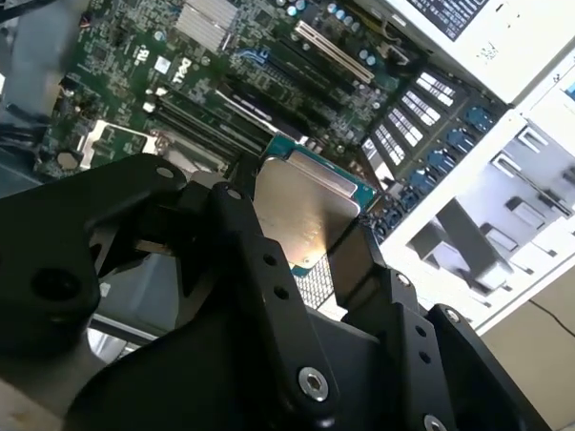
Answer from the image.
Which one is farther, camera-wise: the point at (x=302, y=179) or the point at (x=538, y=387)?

The point at (x=538, y=387), by depth.

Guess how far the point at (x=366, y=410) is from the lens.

About 7.0 cm.

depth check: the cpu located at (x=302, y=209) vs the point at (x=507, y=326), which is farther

That's the point at (x=507, y=326).

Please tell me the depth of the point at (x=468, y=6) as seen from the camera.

21.1 cm from the camera.

